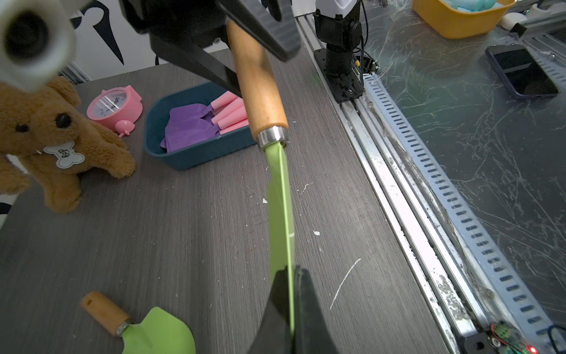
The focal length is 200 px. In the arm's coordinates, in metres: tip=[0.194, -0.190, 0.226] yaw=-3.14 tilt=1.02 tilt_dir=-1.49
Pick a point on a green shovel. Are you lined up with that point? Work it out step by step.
Green shovel: at (162, 334)
Spot straight below the gripper: (308, 293)
Gap right in the image ~ -0.197 m
Gap up in the image ~ -0.045 m
Image right, in the arm's axes = (cos(yaw), sin(yaw)) = (cos(-3.14), sin(-3.14)) = (-1.000, -0.002)
Image up, in the arm's axes = (-sin(yaw), cos(yaw)) = (0.002, -1.000)
Move = gap right * image right + gap up * image up = -0.197 * (-1.000, -0.002) + (-0.045) * (0.002, -1.000) = (0.197, 0.045) m
Target = tip + move = (0.194, -0.190) + (0.197, 0.045) = (0.391, -0.145) m
Distance to move = sqrt(0.197**2 + 0.045**2) = 0.202 m
Lined up (within 0.02 m)? 0.202 >= 0.02, so no
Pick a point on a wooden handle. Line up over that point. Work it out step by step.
Wooden handle: at (254, 71)
Spot straight below the gripper: (308, 293)
Gap right in the image ~ -0.013 m
Gap up in the image ~ 0.096 m
Image right, in the arm's axes = (cos(yaw), sin(yaw)) = (cos(-3.14), sin(-3.14)) = (-1.000, -0.002)
Image up, in the arm's axes = (-sin(yaw), cos(yaw)) = (0.002, -1.000)
Move = gap right * image right + gap up * image up = -0.013 * (-1.000, -0.002) + 0.096 * (0.002, -1.000) = (0.013, -0.096) m
Target = tip + move = (0.194, -0.190) + (0.013, -0.096) = (0.207, -0.286) m
Distance to move = sqrt(0.013**2 + (-0.096)**2) = 0.097 m
Lined up already (within 0.02 m)? 0.097 >= 0.02, so no
